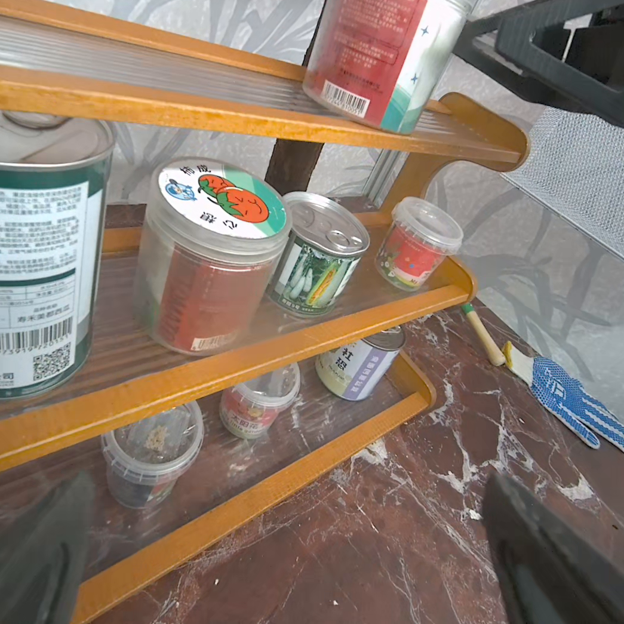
To grasp the small tin @ (x=327, y=246), the jaws have to slide right.
In the pointing direction, the distance still to close between the jaws and the small tin @ (x=327, y=246) is 20.0 cm.
